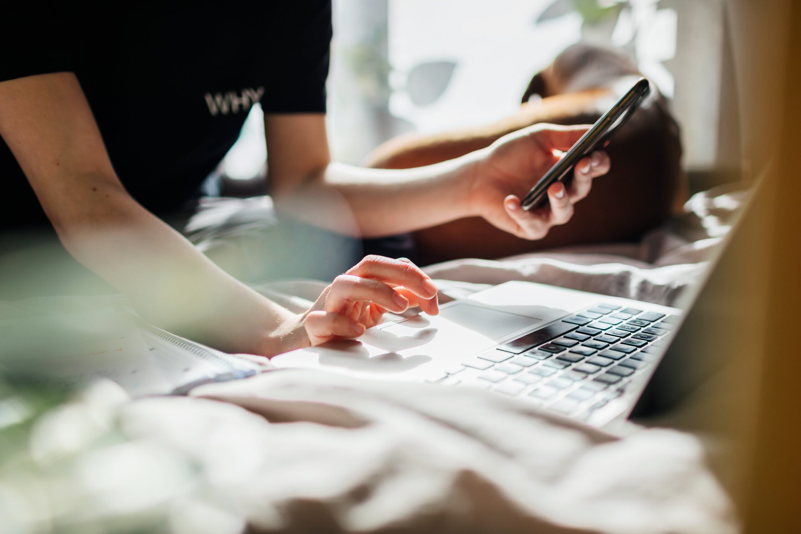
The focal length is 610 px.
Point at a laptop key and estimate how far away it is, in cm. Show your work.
Location: (537, 338)
Endpoints: (501, 350), (573, 324)
Span in pixels = sqrt((573 - 501)^2 + (350 - 324)^2) = 77 px
True span ≈ 5.6 cm
Depth = focal length * true span / span in pixels = 610 * 5.6 / 77 = 44.4 cm
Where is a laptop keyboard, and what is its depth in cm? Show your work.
Location: (569, 358)
Endpoints: (428, 380), (673, 325)
Span in pixels = sqrt((673 - 428)^2 + (380 - 325)^2) = 251 px
True span ≈ 16.5 cm
Depth = focal length * true span / span in pixels = 610 * 16.5 / 251 = 40.1 cm
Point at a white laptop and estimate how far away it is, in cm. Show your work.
Location: (552, 346)
Endpoints: (272, 362), (724, 322)
Span in pixels = sqrt((724 - 272)^2 + (362 - 322)^2) = 454 px
True span ≈ 30.3 cm
Depth = focal length * true span / span in pixels = 610 * 30.3 / 454 = 40.7 cm
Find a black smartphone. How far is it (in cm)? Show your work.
Location: (588, 143)
Endpoints: (524, 207), (649, 82)
Span in pixels = sqrt((649 - 524)^2 + (207 - 82)^2) = 177 px
True span ≈ 16.2 cm
Depth = focal length * true span / span in pixels = 610 * 16.2 / 177 = 55.8 cm
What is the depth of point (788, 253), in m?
0.26
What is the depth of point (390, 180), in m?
0.79
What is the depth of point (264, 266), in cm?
73.8
